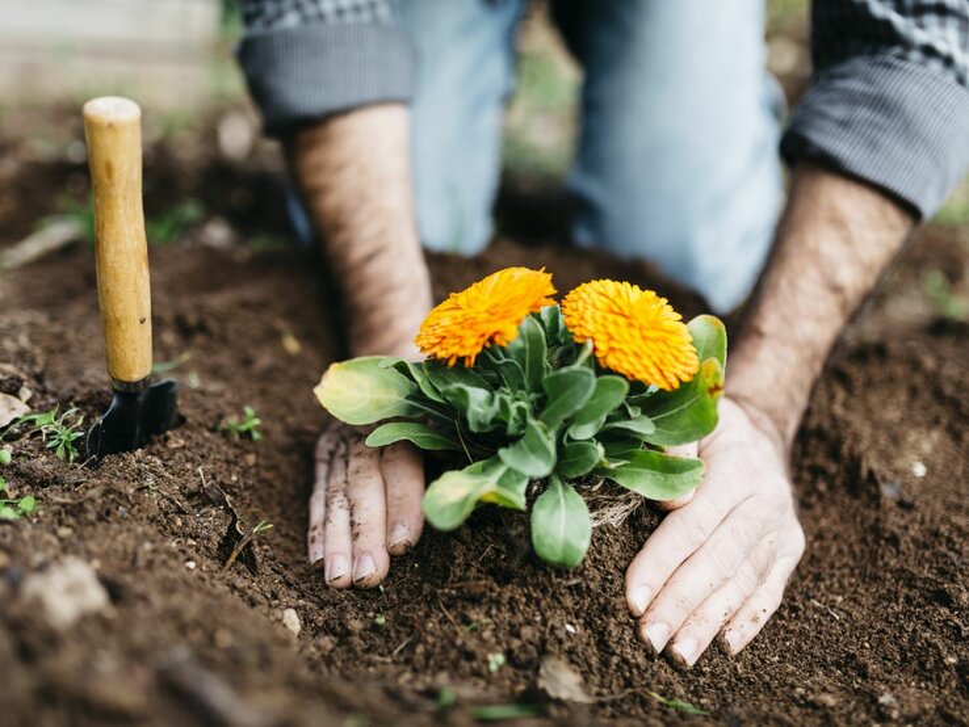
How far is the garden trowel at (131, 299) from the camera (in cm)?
47.8
